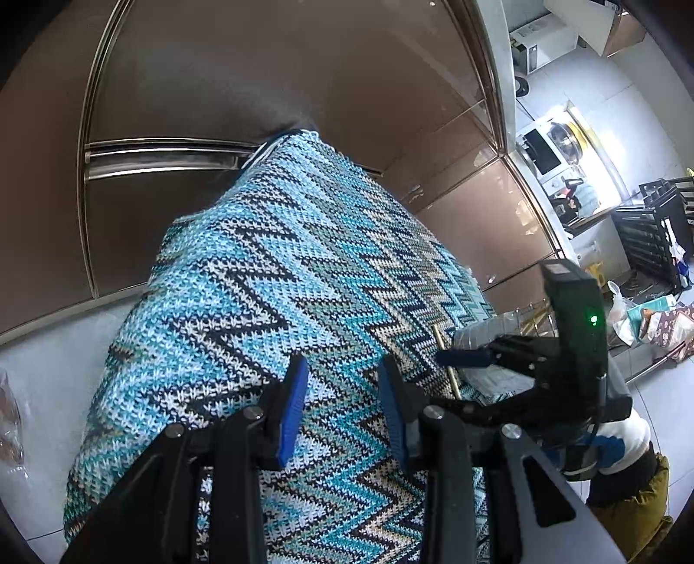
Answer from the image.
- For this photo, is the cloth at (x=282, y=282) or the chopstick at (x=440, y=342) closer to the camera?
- the cloth
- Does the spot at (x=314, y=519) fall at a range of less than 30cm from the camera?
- yes
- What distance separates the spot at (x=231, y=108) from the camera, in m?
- about 0.209m
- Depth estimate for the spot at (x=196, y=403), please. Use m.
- about 0.111m
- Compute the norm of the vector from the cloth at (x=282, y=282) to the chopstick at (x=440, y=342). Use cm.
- about 21.0cm
